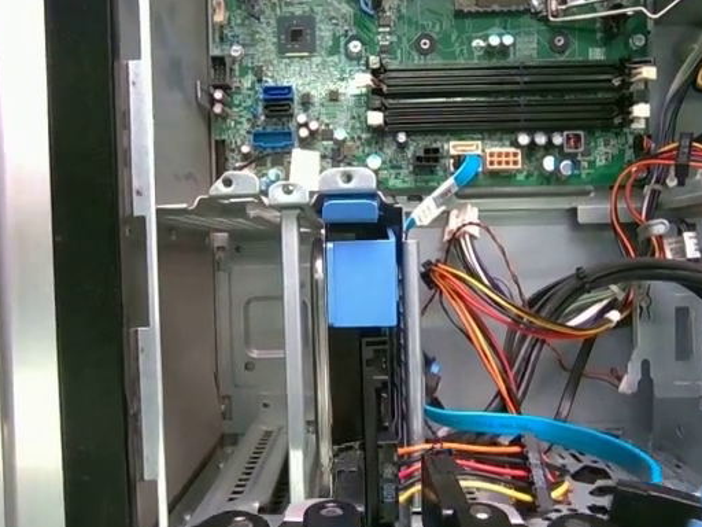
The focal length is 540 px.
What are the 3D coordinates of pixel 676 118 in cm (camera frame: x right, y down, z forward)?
(19.1, -8.5, 31.5)

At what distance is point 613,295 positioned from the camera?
11.09 inches

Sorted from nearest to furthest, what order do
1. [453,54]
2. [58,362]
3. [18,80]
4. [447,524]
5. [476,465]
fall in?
[447,524] → [58,362] → [476,465] → [453,54] → [18,80]

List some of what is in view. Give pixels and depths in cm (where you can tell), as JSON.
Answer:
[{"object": "metal drive cage", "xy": [259, 345], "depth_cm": 32.6}, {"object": "disk", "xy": [364, 384], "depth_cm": 17.2}, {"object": "flat blue cable", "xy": [516, 423]}]

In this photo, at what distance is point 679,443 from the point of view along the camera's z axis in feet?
0.946

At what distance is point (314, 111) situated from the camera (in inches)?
12.13

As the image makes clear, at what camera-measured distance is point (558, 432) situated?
20.1 cm

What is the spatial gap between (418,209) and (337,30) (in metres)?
0.124

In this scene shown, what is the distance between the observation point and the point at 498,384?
0.252m

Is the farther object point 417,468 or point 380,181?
point 380,181

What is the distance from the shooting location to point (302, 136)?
299mm

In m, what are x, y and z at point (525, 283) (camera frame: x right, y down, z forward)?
(0.103, 0.012, 0.319)

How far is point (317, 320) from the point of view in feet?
0.574

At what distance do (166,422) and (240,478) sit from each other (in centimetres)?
4.5

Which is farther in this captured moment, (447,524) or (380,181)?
(380,181)

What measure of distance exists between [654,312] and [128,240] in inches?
9.51

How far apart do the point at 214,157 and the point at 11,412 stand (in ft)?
0.669

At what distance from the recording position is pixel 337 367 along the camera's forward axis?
172 millimetres
